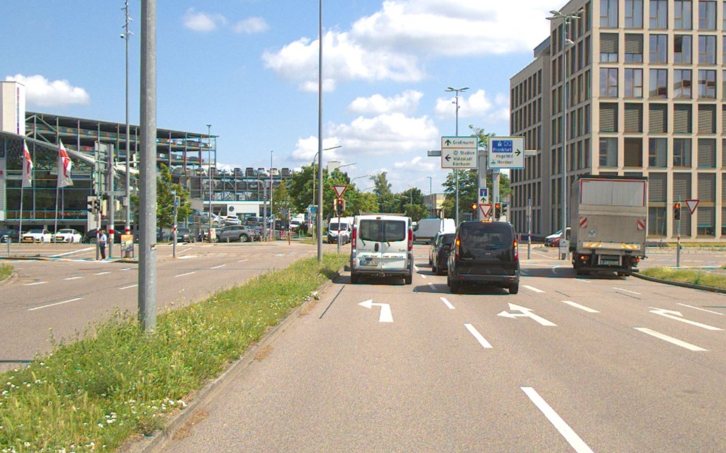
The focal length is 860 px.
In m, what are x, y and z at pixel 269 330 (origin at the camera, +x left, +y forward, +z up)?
(1.30, 11.99, -1.38)

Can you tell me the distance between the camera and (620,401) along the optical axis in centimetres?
780

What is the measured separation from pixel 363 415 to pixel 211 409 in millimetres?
1324

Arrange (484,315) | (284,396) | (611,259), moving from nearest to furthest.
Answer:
(284,396) < (484,315) < (611,259)

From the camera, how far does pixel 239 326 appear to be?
422 inches

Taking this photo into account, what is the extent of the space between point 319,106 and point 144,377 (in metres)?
26.7

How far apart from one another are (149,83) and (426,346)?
191 inches

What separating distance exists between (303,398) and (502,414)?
1.83 meters

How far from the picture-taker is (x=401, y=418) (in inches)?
279

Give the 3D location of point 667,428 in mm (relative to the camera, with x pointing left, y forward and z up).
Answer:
(-2425, 6722, -1536)

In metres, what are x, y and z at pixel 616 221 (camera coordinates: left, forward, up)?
(-9.58, 31.97, 0.18)

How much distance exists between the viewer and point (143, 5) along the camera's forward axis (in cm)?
913

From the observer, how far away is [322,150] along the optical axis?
33266mm

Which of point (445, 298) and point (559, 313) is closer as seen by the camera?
point (559, 313)

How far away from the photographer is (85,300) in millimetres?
20077

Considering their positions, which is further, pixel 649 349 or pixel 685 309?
pixel 685 309

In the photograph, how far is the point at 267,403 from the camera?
7.56 metres

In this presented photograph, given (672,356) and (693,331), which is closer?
(672,356)

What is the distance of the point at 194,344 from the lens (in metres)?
8.80

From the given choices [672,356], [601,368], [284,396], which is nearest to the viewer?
[284,396]

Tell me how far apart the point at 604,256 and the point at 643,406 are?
83.8 ft

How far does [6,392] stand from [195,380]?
4.97 ft

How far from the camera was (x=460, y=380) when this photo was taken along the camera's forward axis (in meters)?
8.88
